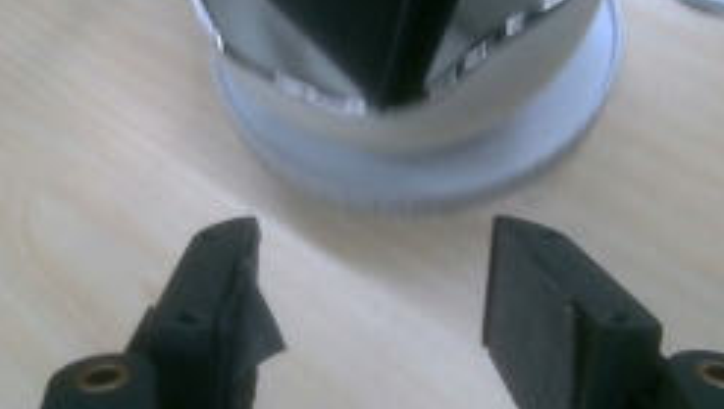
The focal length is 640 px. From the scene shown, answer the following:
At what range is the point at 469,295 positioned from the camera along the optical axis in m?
0.23

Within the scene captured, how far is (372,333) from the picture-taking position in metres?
0.22

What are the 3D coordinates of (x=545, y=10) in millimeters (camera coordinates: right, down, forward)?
(48, -51, 175)

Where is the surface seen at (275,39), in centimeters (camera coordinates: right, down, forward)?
(-2.8, -5.1, 20.0)

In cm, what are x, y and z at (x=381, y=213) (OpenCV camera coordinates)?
(0.7, 0.3, 24.1)

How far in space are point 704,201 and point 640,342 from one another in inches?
7.38

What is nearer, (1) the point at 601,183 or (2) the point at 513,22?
(2) the point at 513,22

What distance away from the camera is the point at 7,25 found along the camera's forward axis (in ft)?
0.98

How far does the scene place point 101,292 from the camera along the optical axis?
9.22 inches

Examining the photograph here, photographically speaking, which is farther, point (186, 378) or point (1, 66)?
point (1, 66)

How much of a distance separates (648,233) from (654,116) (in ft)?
0.17

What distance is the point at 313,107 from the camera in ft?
0.62

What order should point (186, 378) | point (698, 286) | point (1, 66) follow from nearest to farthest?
1. point (186, 378)
2. point (698, 286)
3. point (1, 66)

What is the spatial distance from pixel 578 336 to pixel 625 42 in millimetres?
227

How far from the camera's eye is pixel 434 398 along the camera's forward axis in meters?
0.21

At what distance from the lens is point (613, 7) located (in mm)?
274

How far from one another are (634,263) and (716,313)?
0.03 m

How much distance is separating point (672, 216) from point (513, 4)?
0.343ft

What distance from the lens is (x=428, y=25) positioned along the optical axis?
0.17 metres

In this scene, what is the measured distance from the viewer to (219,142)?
26.0 cm

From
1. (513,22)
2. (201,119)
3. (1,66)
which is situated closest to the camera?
(513,22)

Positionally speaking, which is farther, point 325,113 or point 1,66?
point 1,66
